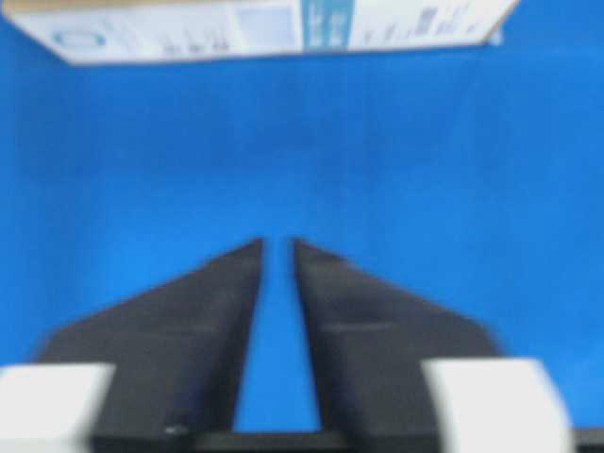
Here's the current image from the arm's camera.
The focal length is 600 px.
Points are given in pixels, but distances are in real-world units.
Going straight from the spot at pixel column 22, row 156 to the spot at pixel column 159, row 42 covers 9 centimeters.
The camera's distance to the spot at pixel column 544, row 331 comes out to 29 centimeters.
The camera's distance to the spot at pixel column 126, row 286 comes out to 30 centimeters.
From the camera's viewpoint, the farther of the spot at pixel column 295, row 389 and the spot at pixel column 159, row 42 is the spot at pixel column 295, row 389.
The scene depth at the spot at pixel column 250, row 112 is 29 centimeters.
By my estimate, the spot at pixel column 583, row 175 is 28 centimeters from the camera.
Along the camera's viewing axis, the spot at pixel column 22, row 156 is 30 centimeters out.
